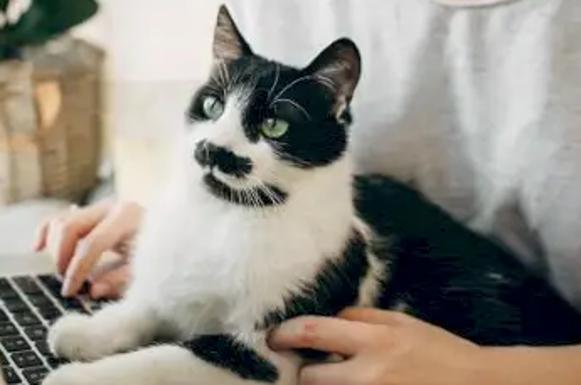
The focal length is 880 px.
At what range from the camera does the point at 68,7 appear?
2.76 ft

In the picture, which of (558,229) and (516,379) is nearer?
(516,379)

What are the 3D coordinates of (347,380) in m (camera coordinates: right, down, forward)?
(0.03, 0.11, 0.54)

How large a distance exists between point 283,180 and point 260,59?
0.09 m

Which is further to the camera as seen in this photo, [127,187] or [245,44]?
[127,187]

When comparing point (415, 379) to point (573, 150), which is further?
point (573, 150)

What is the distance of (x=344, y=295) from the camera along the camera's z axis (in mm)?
595

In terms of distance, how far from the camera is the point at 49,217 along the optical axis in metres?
0.75

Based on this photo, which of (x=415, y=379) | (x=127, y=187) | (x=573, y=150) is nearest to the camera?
(x=415, y=379)

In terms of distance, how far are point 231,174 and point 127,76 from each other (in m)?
0.43

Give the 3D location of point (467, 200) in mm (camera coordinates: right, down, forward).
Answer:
(142, 7, 715)

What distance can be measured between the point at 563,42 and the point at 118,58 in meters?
0.51

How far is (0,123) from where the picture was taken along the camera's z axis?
914mm

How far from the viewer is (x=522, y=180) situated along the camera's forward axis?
2.17ft

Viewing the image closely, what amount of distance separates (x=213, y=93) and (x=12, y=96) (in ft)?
1.22

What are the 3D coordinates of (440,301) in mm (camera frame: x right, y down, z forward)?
(107, 78, 639)

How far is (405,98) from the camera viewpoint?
2.28 ft

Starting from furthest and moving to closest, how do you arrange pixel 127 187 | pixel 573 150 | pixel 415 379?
1. pixel 127 187
2. pixel 573 150
3. pixel 415 379

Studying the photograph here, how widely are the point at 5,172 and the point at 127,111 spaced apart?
0.16 meters

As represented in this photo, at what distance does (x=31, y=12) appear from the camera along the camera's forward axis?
85 cm

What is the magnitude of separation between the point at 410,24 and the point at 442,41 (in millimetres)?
29

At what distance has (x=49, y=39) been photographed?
2.83ft

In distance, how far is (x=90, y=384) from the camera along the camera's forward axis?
509 mm
